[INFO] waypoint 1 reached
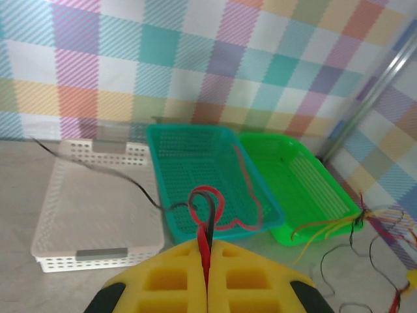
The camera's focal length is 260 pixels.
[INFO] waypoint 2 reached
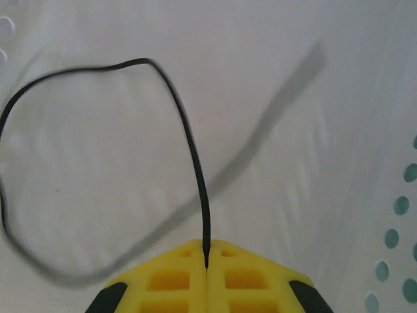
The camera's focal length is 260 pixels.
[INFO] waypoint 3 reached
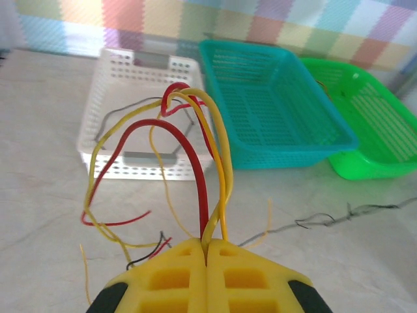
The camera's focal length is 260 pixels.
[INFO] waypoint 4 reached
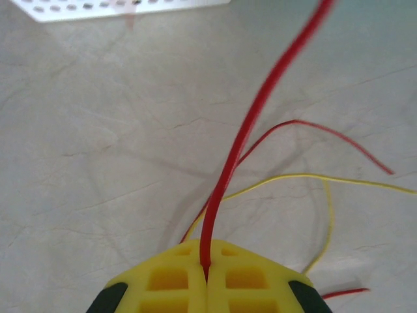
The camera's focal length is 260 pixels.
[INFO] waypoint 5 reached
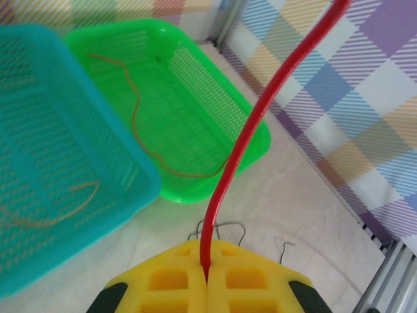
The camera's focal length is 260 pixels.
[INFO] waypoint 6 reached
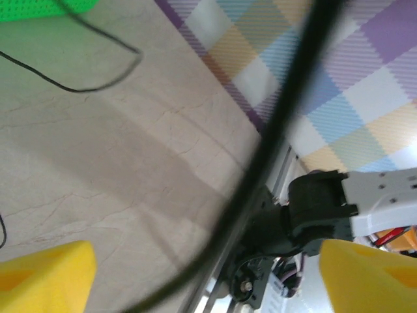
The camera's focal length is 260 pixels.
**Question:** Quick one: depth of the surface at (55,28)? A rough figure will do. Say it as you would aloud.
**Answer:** three hundred twenty-six millimetres

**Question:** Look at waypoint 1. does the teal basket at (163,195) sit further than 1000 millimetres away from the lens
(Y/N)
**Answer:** N

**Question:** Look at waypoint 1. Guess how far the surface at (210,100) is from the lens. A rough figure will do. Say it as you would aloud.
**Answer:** seven hundred thirty-six millimetres

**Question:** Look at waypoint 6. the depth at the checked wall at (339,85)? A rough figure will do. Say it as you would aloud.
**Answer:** five hundred thirty-one millimetres

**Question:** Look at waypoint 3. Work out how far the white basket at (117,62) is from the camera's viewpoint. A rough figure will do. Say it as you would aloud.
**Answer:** five hundred fifty-four millimetres

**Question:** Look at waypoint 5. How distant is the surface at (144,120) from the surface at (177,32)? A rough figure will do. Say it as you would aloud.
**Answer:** two hundred seven millimetres

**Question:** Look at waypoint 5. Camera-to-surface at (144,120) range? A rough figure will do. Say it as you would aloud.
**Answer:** five hundred eighteen millimetres

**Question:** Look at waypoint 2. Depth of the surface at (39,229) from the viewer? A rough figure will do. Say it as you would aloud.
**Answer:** one hundred thirty-seven millimetres

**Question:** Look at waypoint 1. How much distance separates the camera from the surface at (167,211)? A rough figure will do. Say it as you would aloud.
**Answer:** four hundred ninety millimetres

